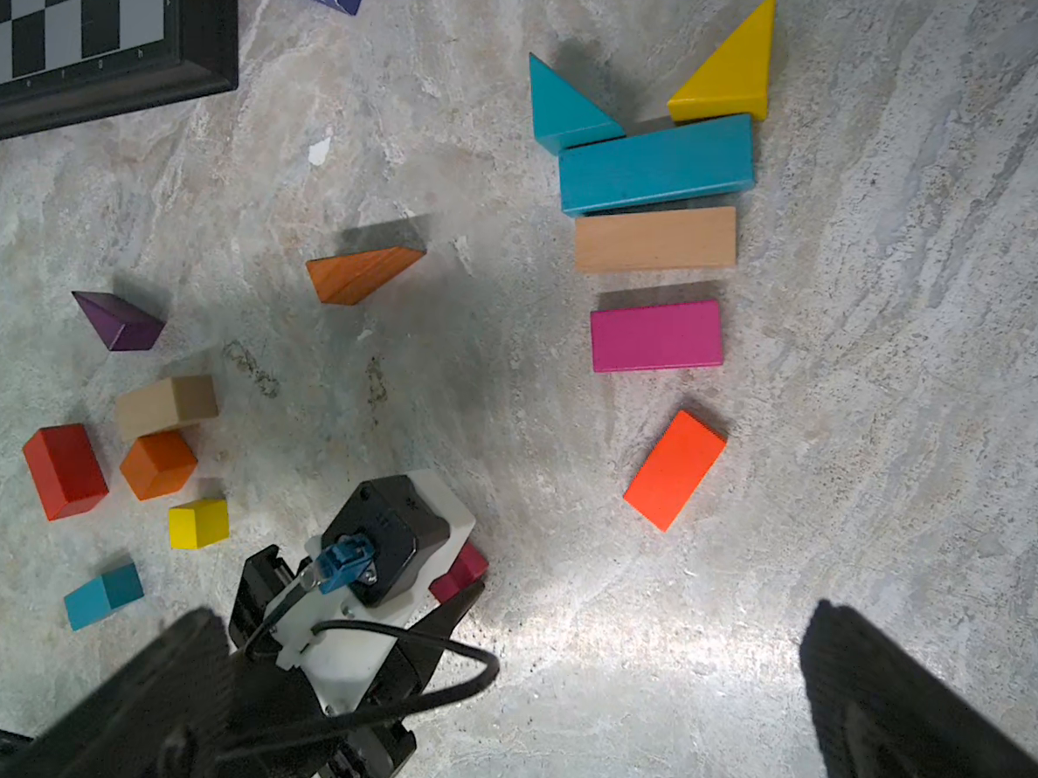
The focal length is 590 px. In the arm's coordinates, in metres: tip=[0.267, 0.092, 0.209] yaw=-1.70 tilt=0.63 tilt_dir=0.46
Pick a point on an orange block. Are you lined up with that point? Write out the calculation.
Orange block: pixel (683, 457)
Where the gripper would land if lowered vertically: (669, 489)
Offset right in the image ≈ 0.006 m
Offset up in the image ≈ 0.015 m
Image right, in the arm's axes = (cos(yaw), sin(yaw)) = (cos(-1.70), sin(-1.70)) = (-0.129, -0.992)
Image up, in the arm's axes = (-sin(yaw), cos(yaw)) = (0.992, -0.129)
Move = offset right · image right + offset up · image up = 0.006 · (-0.129, -0.992) + 0.015 · (0.992, -0.129) = (0.014, -0.008) m
New position = tip + move = (0.267, 0.092) + (0.014, -0.008) = (0.281, 0.084) m
Length of the move = √(0.014² + (-0.008)²) = 0.016 m
Lined up (within 0.02 m)? 0.016 < 0.02, so yes
